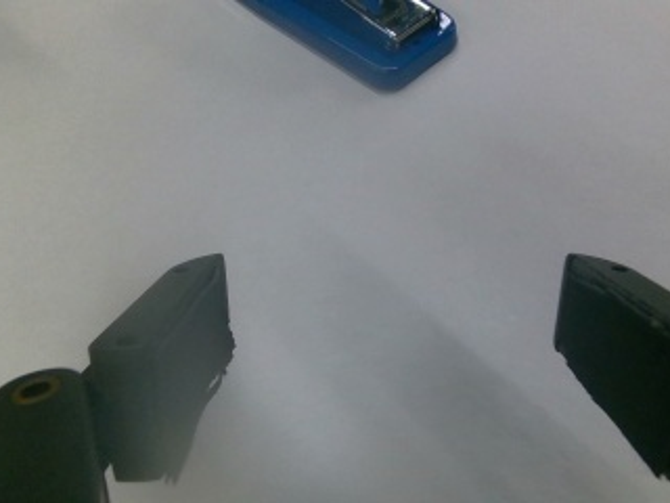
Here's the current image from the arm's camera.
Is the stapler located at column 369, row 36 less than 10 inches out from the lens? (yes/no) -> Yes
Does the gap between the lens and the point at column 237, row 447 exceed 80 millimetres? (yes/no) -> Yes
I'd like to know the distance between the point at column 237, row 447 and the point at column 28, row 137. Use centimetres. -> 16.5 centimetres
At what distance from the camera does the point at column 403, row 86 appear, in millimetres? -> 191 millimetres
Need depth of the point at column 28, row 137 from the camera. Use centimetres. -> 20.2 centimetres
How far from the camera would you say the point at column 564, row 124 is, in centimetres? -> 17.4 centimetres
